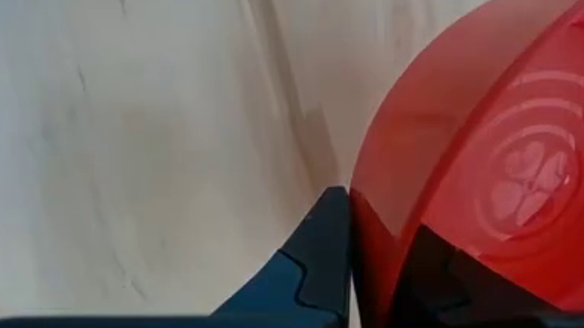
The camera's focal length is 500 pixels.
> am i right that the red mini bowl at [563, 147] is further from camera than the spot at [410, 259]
yes
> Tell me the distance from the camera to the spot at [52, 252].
approx. 16.1 cm
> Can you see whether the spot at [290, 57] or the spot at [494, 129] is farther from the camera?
the spot at [290, 57]
